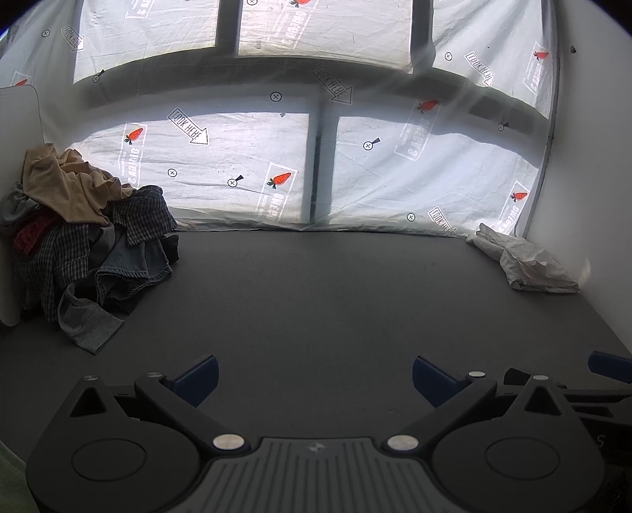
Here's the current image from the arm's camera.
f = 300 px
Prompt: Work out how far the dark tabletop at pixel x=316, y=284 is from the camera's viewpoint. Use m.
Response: 0.646m from the camera.

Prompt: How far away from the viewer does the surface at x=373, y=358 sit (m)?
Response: Estimated at 0.473m.

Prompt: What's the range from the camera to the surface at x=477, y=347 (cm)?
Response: I'd say 50.2cm.

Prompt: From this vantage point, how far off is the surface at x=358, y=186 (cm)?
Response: 83.6cm from the camera.

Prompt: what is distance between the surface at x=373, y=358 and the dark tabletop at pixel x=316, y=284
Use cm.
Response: Somewhere around 23.2cm.

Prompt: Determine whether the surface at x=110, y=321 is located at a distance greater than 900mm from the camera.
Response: No

